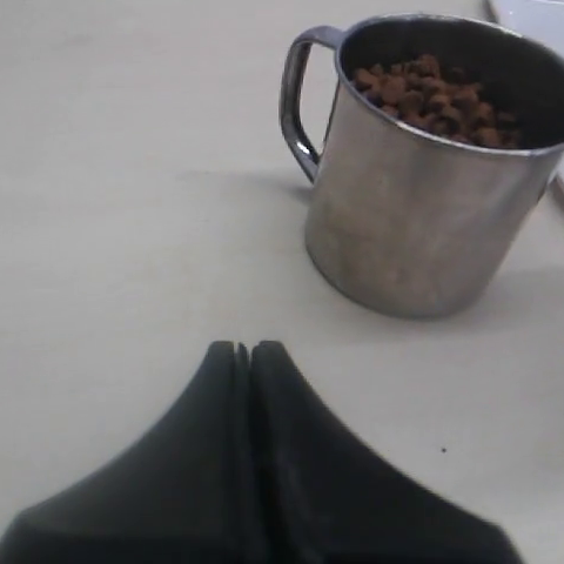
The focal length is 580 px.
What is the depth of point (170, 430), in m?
0.080
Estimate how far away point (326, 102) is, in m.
0.313
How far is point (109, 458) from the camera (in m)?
0.171
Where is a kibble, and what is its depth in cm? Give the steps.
Location: (422, 92)
Endpoints: (370, 67), (525, 138)
Apparent span = √((525 - 370)² + (138 - 67)²) = 170 px
True span ≈ 6.0 cm
Distance from the camera = focal length · true span / apparent span = 580 · 6.0 / 170 = 20.5 cm
